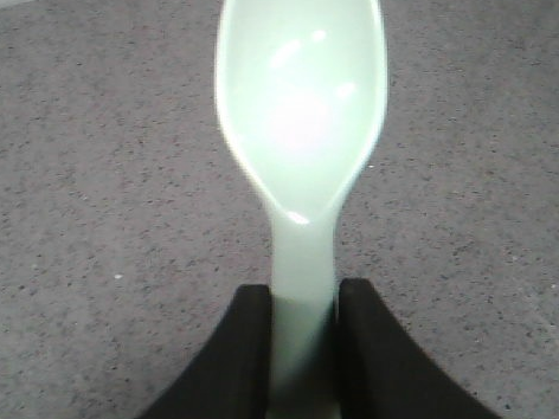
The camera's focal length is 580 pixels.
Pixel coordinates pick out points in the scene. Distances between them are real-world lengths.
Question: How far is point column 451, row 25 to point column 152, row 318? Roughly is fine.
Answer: 0.42 m

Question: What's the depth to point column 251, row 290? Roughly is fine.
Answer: 0.11 m

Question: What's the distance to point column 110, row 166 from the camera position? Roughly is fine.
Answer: 0.48 m

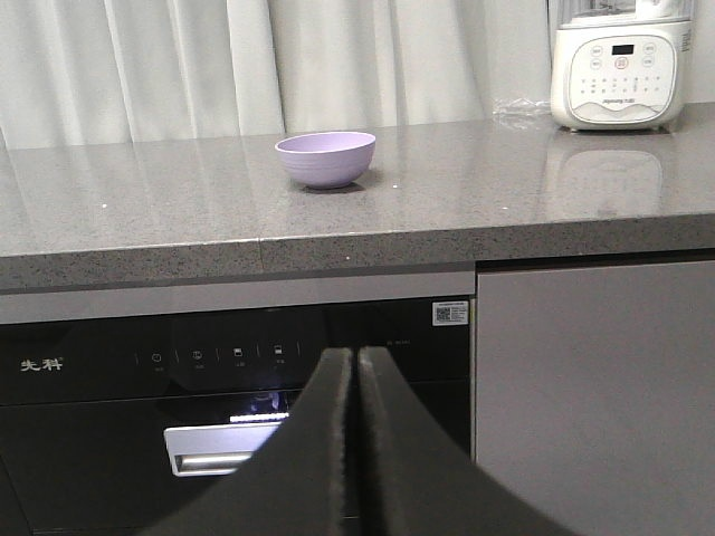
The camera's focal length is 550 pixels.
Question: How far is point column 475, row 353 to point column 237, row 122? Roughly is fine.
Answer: 0.76 m

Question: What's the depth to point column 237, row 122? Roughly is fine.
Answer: 1.16 m

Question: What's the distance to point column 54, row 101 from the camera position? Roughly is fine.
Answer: 1.16 m

